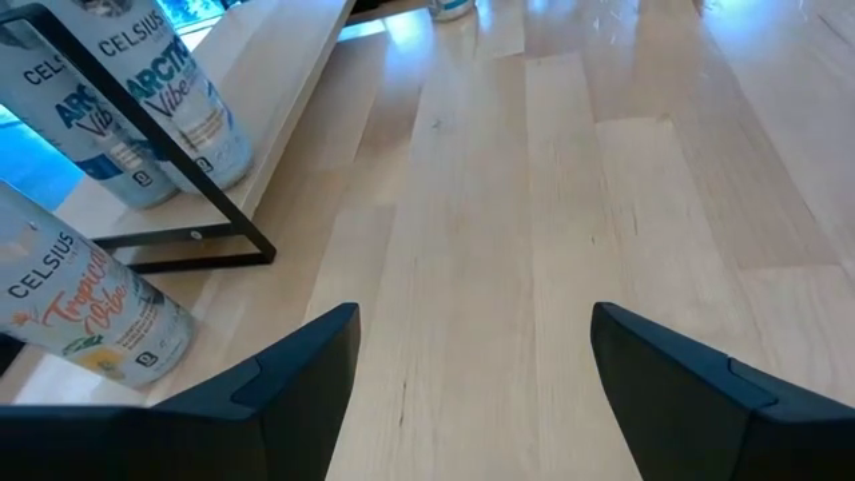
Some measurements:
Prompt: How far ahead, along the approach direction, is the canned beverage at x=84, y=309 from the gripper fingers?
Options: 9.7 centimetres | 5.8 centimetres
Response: 9.7 centimetres

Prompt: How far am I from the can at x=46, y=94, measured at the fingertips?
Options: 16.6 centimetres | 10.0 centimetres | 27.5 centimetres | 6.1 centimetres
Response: 27.5 centimetres

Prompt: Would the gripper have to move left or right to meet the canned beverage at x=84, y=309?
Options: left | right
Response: left

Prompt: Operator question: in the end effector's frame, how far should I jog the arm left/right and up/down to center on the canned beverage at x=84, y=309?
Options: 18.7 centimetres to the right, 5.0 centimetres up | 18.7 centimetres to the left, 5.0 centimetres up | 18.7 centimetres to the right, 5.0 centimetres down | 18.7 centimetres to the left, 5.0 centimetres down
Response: 18.7 centimetres to the left, 5.0 centimetres down

